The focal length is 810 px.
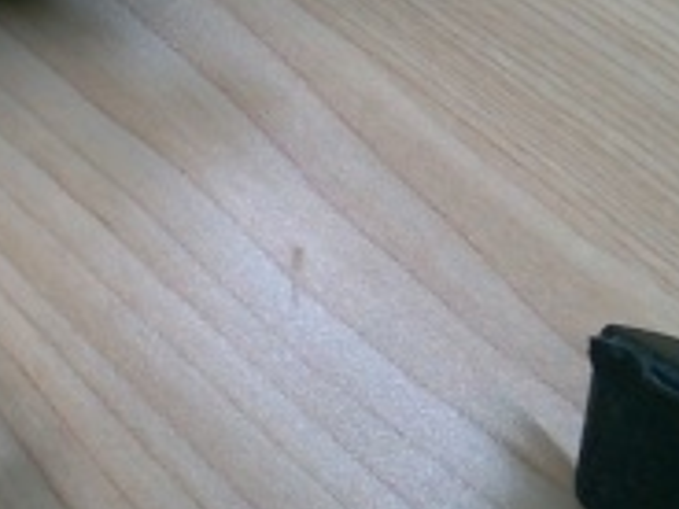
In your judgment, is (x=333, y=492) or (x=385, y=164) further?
(x=385, y=164)

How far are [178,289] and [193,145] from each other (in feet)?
0.090

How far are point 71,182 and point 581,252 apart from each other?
8.0 centimetres

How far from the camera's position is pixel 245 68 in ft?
0.466

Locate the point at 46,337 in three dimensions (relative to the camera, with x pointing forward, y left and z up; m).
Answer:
(0.108, 0.041, -0.012)

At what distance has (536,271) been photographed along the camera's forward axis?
0.128 meters

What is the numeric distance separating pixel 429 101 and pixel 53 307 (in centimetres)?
7.3

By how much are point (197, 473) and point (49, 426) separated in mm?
21

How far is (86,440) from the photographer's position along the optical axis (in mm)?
101

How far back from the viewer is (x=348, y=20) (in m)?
0.152

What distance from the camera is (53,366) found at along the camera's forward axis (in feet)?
0.348

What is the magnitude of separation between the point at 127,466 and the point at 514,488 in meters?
0.051

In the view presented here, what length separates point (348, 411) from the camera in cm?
11.0

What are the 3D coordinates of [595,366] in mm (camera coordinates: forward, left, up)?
(92, -27, -12)

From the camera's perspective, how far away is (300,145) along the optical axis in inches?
5.28

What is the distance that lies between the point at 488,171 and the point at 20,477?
0.087 metres

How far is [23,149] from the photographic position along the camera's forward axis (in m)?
0.126

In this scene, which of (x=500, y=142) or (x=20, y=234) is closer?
(x=20, y=234)

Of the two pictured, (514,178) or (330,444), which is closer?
(330,444)

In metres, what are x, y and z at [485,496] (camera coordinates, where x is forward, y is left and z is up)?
(0.107, -0.019, -0.032)

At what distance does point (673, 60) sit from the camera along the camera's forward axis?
15.7cm
